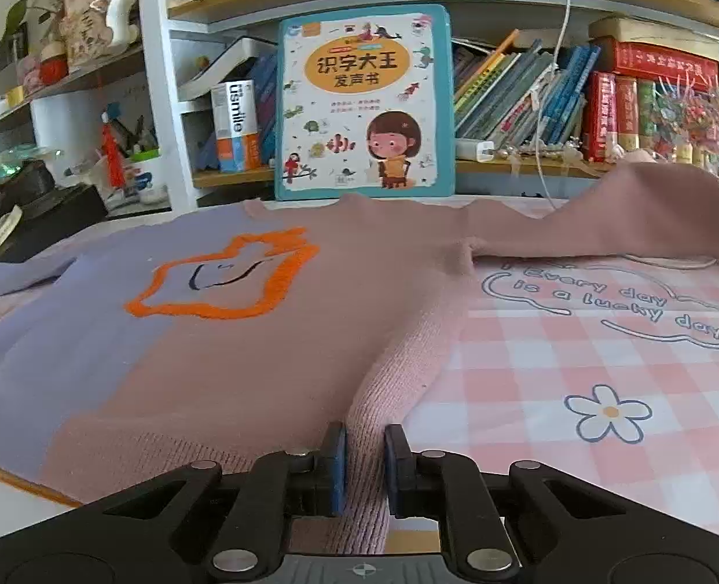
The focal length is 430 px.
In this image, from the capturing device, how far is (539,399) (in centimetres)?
18.3

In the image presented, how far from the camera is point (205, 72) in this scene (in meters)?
0.58

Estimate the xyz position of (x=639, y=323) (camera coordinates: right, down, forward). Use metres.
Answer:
(0.177, 0.016, 0.232)

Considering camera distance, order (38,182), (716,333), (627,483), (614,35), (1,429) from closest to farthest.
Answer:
1. (627,483)
2. (1,429)
3. (716,333)
4. (614,35)
5. (38,182)

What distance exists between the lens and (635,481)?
13.1cm

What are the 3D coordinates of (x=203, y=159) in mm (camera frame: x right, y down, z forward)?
(-257, -224, 666)

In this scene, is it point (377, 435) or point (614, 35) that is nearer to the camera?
point (377, 435)

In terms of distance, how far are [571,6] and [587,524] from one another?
70.3cm

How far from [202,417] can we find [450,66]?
53.2 centimetres

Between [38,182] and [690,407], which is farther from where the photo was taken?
[38,182]

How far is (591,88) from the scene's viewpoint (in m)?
0.52

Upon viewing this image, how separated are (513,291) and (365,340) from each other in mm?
130

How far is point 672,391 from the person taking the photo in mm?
173

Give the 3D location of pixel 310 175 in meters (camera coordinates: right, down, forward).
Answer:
(-0.067, -0.159, 0.572)

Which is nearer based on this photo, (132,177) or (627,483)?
(627,483)

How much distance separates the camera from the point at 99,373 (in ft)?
0.65

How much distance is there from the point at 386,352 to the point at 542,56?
562 millimetres

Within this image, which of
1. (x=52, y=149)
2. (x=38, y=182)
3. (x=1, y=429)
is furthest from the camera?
(x=52, y=149)

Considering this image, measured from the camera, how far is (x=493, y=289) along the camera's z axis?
288 millimetres

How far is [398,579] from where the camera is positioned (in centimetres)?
4.9

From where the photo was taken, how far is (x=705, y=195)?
290 millimetres

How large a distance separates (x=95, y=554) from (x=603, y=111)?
69.2 centimetres

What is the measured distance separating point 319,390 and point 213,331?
0.288ft
